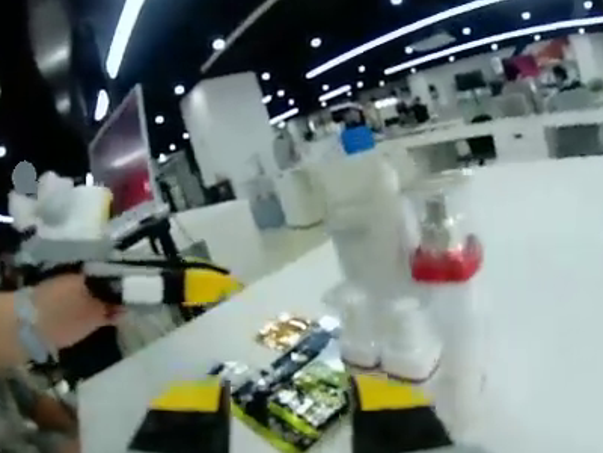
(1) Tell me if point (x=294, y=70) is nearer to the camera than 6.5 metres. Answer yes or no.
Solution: Yes
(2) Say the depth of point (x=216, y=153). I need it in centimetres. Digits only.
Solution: 399
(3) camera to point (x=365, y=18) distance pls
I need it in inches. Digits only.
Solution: 147
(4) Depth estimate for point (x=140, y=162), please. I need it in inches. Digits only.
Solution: 21
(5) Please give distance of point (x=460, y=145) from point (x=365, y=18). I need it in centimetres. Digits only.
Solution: 238
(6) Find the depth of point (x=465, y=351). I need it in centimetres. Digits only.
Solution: 15
